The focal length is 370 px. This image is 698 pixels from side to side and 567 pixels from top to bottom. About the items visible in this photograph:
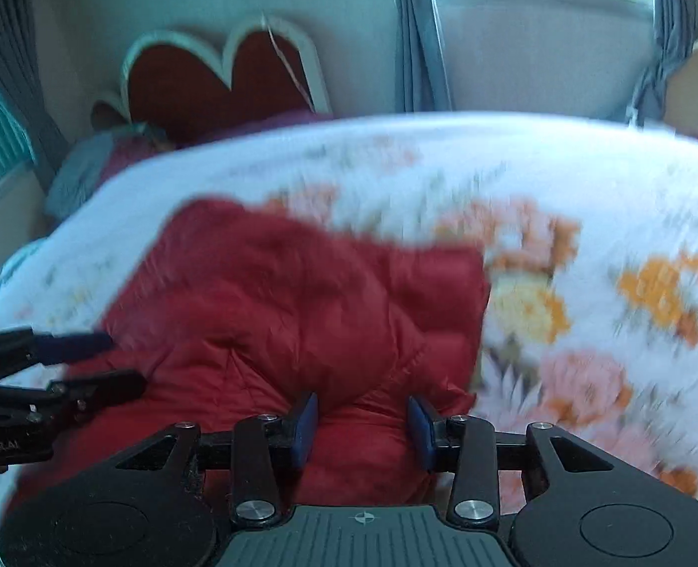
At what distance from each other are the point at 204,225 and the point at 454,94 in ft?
4.126

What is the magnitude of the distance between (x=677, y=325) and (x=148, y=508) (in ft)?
0.941

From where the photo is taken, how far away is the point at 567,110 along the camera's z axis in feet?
3.545

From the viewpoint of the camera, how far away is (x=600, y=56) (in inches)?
35.17

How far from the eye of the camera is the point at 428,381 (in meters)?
0.143

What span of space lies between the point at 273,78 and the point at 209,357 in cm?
138.7

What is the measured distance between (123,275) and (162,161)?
1.247ft

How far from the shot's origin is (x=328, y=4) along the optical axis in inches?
41.33

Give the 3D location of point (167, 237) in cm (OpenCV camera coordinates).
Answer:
(-12.7, -3.4, 23.8)

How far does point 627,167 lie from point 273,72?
1.272m

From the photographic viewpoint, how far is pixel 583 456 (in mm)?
71

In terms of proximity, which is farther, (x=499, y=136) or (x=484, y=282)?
(x=499, y=136)

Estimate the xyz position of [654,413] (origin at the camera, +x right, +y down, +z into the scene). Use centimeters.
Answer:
(16.9, 6.8, 14.5)

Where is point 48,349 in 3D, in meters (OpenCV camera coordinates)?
(-0.191, 0.037, 0.175)

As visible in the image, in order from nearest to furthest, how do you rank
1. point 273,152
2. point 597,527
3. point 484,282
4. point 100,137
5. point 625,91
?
point 597,527
point 484,282
point 273,152
point 625,91
point 100,137

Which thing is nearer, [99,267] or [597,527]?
[597,527]

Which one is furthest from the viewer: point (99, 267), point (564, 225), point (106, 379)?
point (99, 267)

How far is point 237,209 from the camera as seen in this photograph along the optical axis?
8.93 inches

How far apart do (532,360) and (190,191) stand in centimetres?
46.9

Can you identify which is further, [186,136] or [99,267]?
[186,136]

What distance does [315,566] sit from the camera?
4.4cm

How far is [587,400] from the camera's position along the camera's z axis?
0.165 meters

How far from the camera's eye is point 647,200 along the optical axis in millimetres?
271
